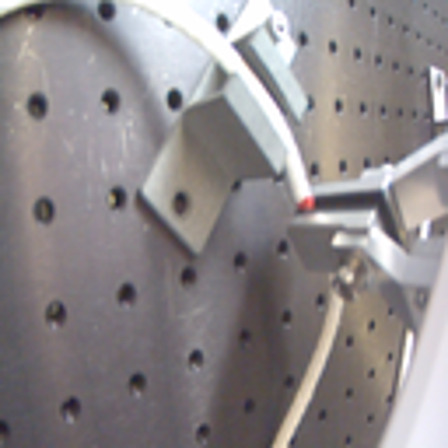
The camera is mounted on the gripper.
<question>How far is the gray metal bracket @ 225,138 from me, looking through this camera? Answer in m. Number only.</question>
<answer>0.124</answer>
